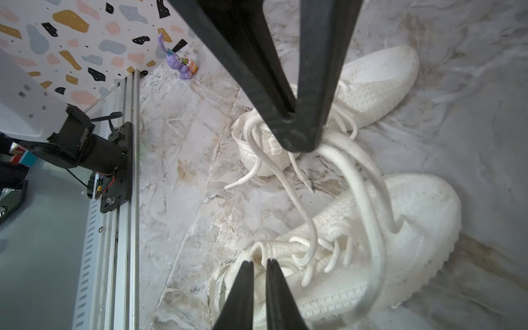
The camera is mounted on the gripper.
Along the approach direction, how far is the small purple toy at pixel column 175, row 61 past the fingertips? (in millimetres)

384 mm

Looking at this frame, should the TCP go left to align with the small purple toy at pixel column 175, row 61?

yep

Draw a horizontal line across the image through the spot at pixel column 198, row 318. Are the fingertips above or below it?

above

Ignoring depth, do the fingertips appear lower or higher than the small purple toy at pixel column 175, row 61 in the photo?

lower

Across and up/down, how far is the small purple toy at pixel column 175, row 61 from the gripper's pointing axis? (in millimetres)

left by 187 mm, then up by 94 mm

